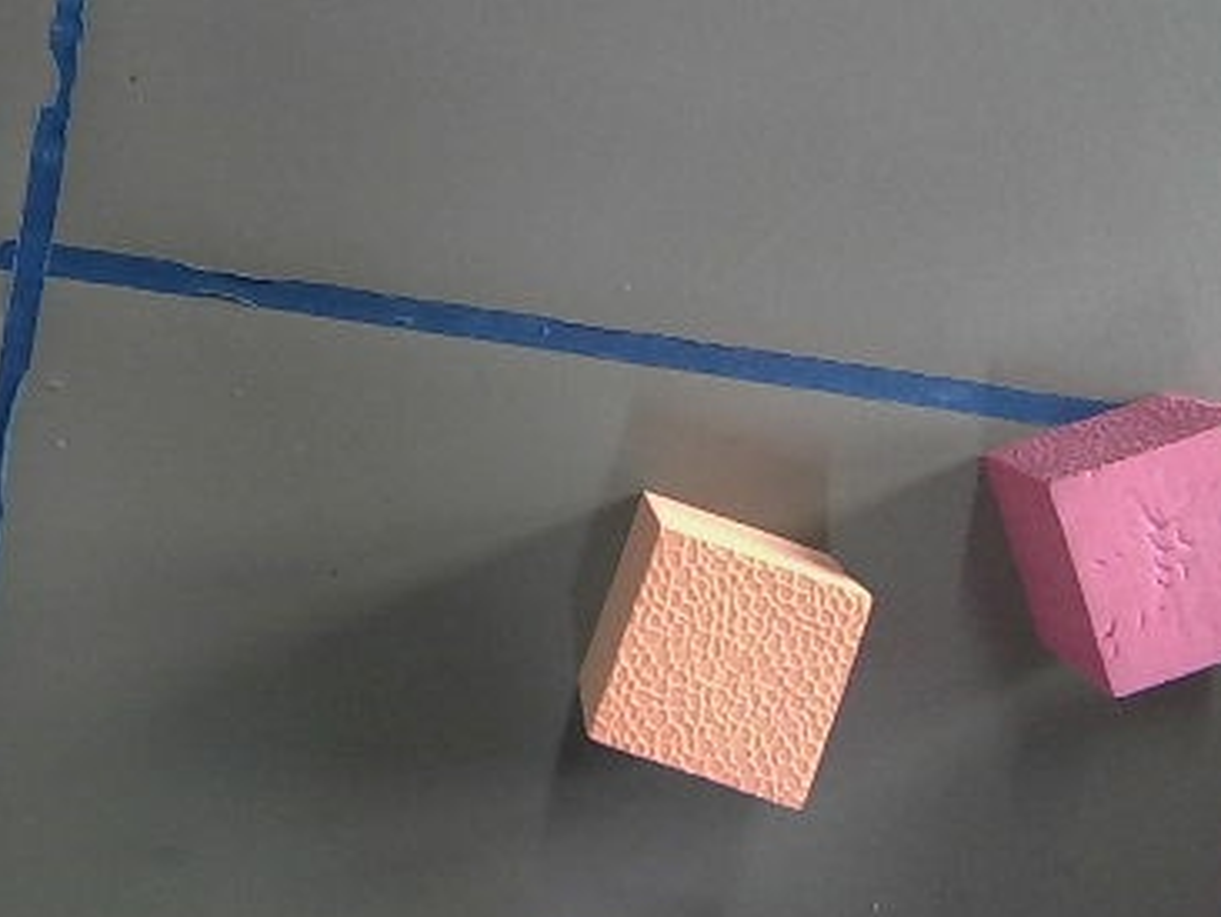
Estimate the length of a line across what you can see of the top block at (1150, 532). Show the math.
Real size ≈ 7.7 cm
Edge pixels: (1110, 410), (1195, 670)
Size in the image = √((1195 - 1110)² + (670 - 410)²) = 274 px
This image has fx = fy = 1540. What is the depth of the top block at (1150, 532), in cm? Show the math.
Depth = focal length · real size / size in the image = 1540 · 7.7 / 274 = 43.3 cm
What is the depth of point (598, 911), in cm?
46.4
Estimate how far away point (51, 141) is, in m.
0.458
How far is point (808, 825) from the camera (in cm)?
46.6
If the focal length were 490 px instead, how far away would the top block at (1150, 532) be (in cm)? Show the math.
Depth = focal length · real size / size in the image = 490 · 7.7 / 274 = 13.8 cm
